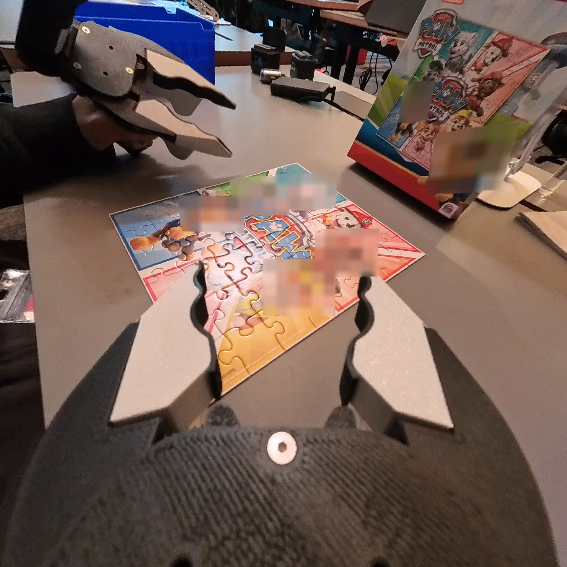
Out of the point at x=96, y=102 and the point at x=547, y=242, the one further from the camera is the point at x=547, y=242.
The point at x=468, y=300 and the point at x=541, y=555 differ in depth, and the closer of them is the point at x=541, y=555.
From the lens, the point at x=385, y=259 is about 256 mm away.
